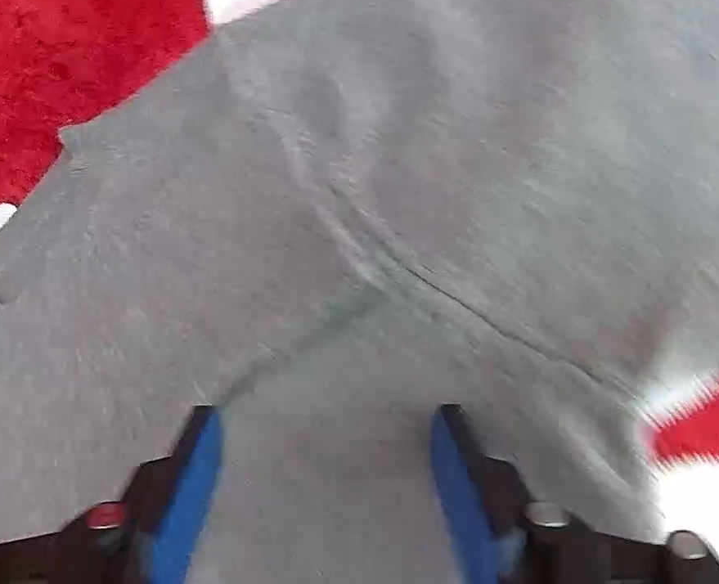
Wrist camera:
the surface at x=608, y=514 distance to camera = 0.101 metres
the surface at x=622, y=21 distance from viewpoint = 0.112 metres
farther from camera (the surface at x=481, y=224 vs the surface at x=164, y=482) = the surface at x=481, y=224
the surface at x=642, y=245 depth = 0.105 metres
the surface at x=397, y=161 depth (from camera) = 0.133 metres
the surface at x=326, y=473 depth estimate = 0.128 metres
